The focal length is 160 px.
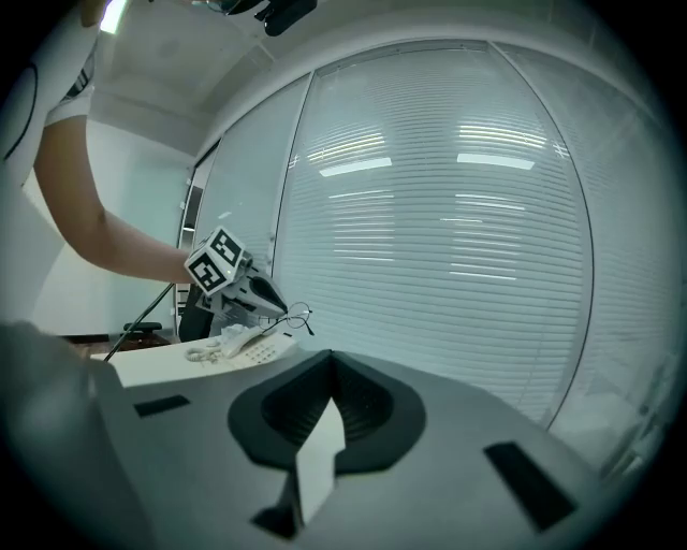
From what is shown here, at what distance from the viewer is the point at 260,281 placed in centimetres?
30.3

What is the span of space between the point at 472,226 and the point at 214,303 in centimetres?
58.0

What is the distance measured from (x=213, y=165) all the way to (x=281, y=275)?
143.4 cm

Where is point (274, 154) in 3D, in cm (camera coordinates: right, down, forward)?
(-33.8, -58.3, 64.6)

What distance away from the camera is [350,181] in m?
0.466

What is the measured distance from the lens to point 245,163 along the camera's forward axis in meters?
0.764

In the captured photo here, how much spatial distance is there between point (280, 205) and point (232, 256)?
0.435 metres

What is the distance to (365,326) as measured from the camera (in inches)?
16.88

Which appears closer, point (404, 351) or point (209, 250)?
point (209, 250)

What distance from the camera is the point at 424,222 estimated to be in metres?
0.376

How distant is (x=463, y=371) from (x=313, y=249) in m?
0.544

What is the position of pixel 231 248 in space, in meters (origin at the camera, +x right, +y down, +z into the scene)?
(-0.187, -0.043, 0.237)

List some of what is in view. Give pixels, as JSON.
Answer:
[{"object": "glasses", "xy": [297, 315]}]

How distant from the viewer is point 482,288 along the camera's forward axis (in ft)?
1.032

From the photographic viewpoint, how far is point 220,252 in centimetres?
21.0

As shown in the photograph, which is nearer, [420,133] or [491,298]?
[491,298]

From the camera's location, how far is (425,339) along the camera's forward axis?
36.2cm

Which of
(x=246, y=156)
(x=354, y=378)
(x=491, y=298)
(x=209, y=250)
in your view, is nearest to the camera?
(x=354, y=378)
